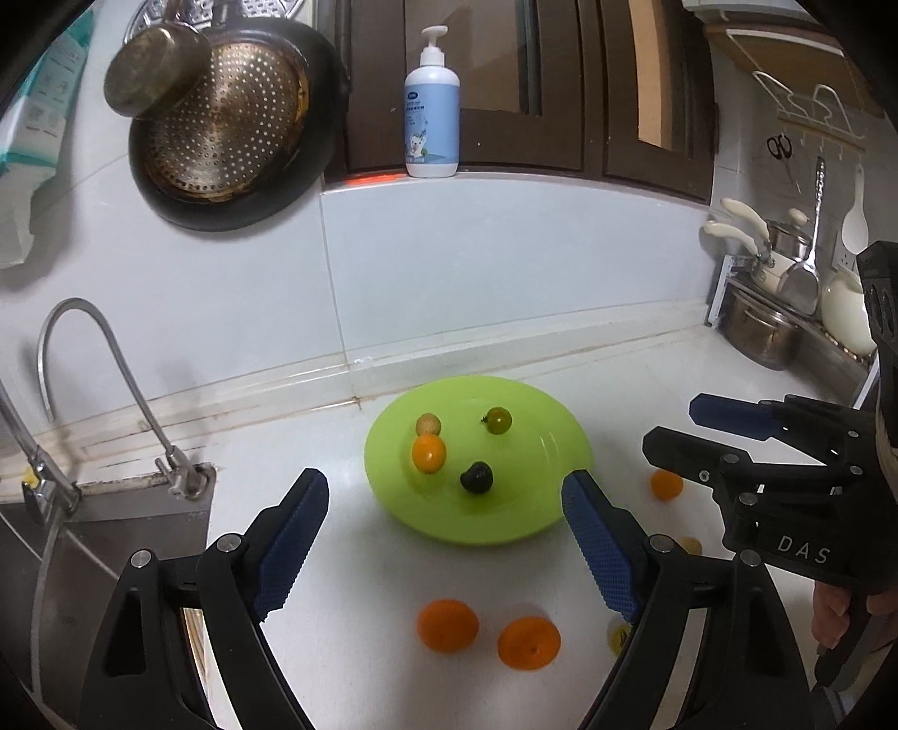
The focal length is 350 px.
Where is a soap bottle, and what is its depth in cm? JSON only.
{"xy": [431, 87], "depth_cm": 25.4}
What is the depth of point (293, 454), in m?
0.343
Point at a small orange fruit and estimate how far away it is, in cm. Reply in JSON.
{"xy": [428, 450], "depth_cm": 30.7}
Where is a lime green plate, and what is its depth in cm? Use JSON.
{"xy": [544, 445], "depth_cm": 33.6}
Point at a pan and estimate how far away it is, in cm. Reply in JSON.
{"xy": [257, 127], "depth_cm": 19.5}
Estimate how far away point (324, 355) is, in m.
0.385
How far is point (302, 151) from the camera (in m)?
0.229
